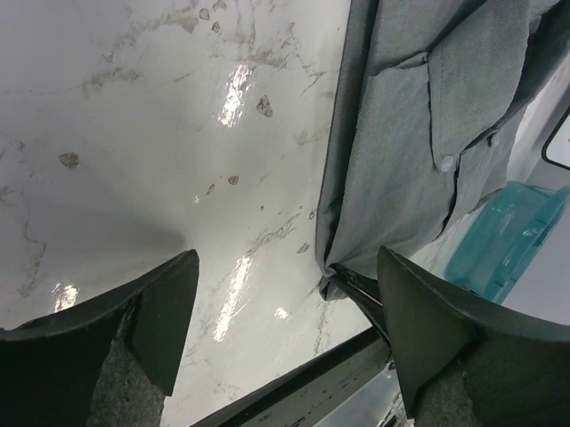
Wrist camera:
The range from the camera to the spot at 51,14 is 85 mm.
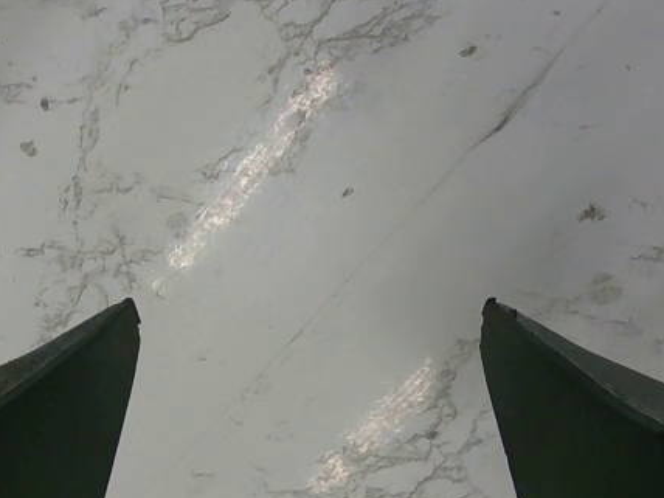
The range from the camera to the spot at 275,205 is 283 mm.
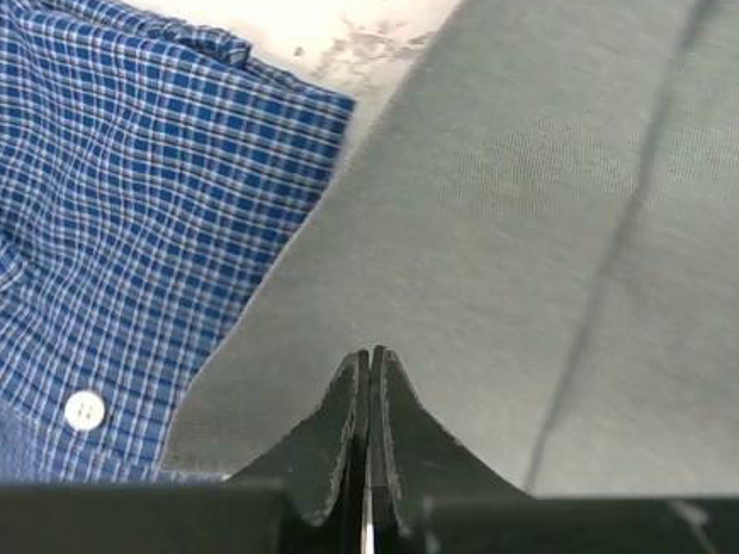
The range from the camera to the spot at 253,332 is 195 mm.
